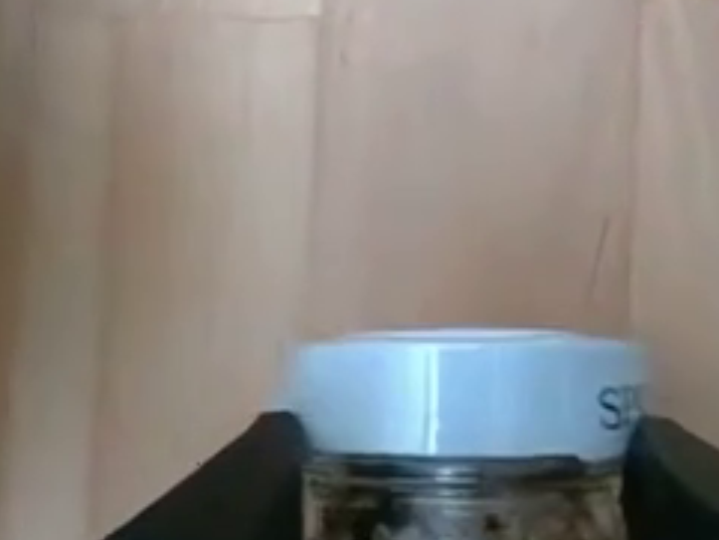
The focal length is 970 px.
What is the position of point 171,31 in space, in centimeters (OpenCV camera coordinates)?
(-2.8, -3.5, 14.4)

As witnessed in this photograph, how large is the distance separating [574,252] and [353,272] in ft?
0.102

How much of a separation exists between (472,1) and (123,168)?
56mm

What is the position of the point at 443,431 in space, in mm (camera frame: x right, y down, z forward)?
(8, 16, 93)

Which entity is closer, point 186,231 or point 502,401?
point 502,401

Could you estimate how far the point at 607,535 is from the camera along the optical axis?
0.312 ft

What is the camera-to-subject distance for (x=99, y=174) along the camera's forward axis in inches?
5.68

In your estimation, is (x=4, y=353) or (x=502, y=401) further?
(x=4, y=353)

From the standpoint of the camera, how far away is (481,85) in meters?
0.138

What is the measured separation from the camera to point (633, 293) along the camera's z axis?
134mm

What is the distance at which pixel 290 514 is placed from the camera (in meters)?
0.090

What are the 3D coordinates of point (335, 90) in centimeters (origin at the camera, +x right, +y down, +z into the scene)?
(-0.4, -2.6, 14.0)

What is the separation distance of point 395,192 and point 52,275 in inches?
2.09

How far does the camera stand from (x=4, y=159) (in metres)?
0.146

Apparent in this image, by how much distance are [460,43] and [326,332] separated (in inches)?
1.79

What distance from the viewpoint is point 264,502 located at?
0.081 metres

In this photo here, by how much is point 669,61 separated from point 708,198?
0.065 feet

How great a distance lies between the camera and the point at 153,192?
0.143 metres

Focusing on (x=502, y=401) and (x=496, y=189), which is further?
(x=496, y=189)

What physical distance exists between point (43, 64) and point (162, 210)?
0.029 meters

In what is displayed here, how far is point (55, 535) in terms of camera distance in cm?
14.4
